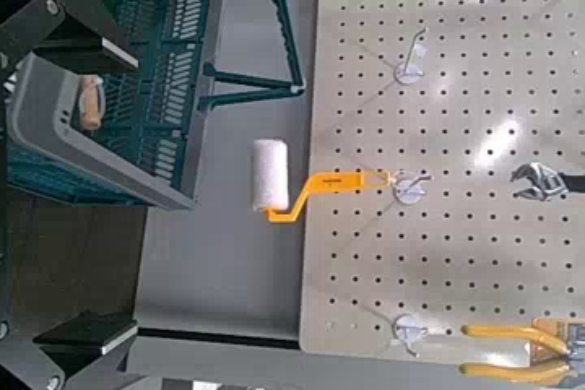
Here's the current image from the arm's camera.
The true width of the white paint roller at pixel (270, 150) is 0.035 metres.
The estimate for the length of the white paint roller at pixel (270, 150) is 0.075 metres.
Looking through the camera, the white paint roller at pixel (270, 150) is about 0.386 metres away.
